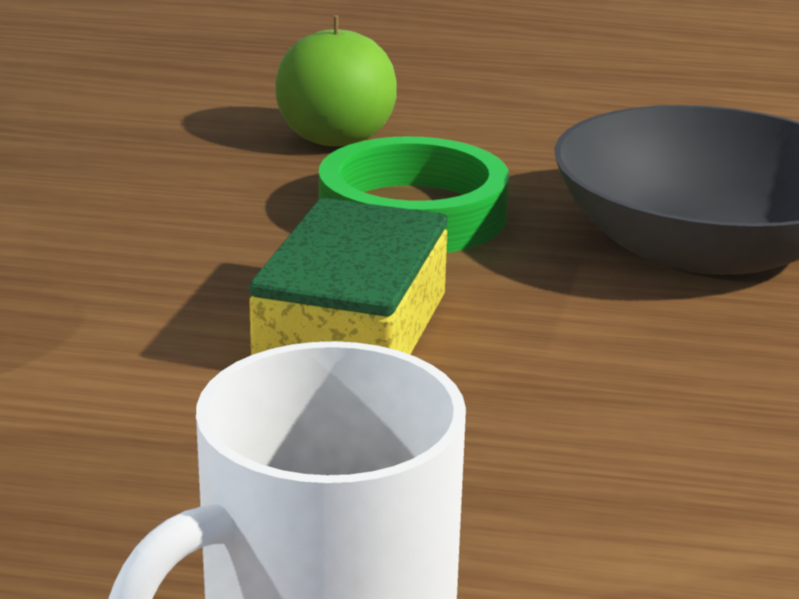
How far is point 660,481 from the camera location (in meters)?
0.551

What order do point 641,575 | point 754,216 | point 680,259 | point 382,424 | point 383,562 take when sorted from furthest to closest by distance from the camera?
1. point 754,216
2. point 680,259
3. point 641,575
4. point 382,424
5. point 383,562

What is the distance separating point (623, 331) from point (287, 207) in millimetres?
203

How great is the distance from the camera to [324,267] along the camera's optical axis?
24.13 inches

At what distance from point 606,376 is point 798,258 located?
0.129m

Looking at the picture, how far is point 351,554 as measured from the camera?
36.3 cm

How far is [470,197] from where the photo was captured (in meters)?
0.723

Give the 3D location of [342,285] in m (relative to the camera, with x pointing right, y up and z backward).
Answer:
(-0.023, 0.006, -0.599)

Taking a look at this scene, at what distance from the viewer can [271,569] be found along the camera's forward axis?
14.49 inches

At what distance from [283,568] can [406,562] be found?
3.1 centimetres

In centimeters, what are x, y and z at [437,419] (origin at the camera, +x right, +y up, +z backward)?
(1.0, -3.2, -40.2)

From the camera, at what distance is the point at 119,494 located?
1.761 feet

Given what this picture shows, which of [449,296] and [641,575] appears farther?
[449,296]

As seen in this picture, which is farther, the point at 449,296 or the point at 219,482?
the point at 449,296

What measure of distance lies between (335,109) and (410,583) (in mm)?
469

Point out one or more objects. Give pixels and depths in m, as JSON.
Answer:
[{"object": "sponge", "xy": [351, 278], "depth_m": 0.605}]

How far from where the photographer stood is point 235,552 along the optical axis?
14.69 inches

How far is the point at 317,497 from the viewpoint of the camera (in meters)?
0.355
